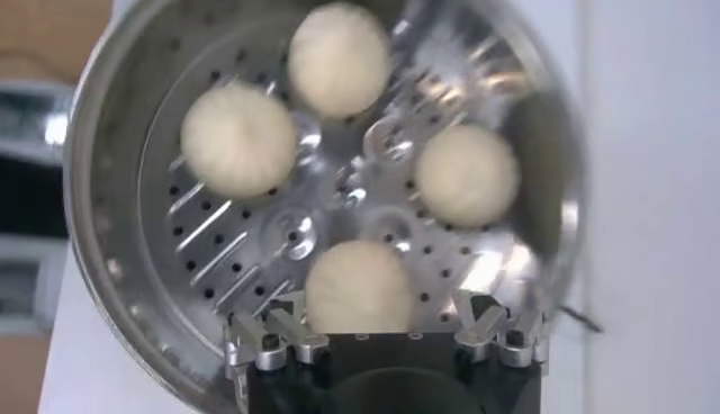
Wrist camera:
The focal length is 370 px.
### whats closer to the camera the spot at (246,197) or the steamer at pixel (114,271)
The steamer at pixel (114,271)

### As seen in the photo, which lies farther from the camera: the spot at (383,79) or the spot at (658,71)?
The spot at (658,71)

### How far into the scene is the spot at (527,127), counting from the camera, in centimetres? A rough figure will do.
26 cm

